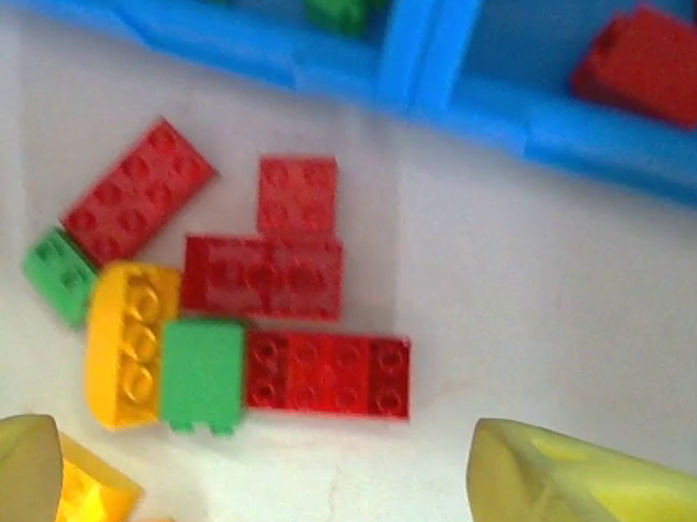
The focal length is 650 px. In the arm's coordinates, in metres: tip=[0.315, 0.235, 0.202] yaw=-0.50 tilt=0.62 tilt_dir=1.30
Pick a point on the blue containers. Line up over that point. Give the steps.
Blue containers: pixel (226, 28)
Spot straight below the gripper: (328, 361)
Offset right in the image ≈ -0.033 m
Offset up in the image ≈ 0.120 m
Image right, in the arm's axes = (cos(yaw), sin(yaw)) = (cos(-0.50), sin(-0.50)) = (0.878, -0.479)
Image up, in the arm's axes = (-sin(yaw), cos(yaw)) = (0.479, 0.878)
Move = offset right × image right + offset up × image up = -0.033 × (0.878, -0.479) + 0.120 × (0.479, 0.878) = (0.029, 0.121) m
Goal = tip + move = (0.315, 0.235) + (0.029, 0.121) = (0.344, 0.356) m
Distance to move = √(0.029² + 0.121²) = 0.124 m
Lined up before the move (within 0.02 m)? 0.124 ≥ 0.02, so no
